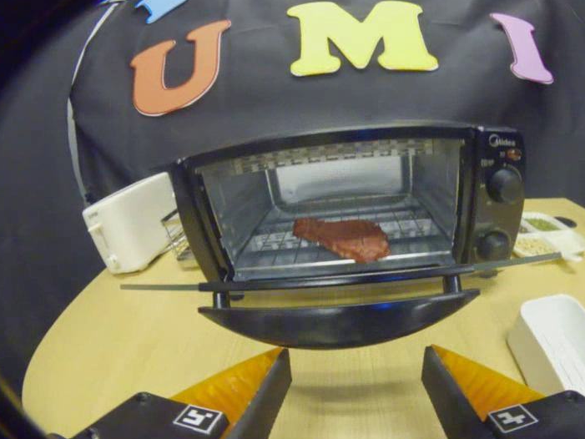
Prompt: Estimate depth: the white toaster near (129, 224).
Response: approximately 44.5 centimeters

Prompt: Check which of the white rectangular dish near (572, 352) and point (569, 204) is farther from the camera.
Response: point (569, 204)

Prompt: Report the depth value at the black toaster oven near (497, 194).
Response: approximately 18.7 centimeters

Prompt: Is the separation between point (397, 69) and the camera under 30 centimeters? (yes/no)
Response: no

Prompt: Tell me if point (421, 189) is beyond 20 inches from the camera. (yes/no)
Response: no

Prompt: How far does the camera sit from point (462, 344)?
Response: approximately 17.5 centimeters

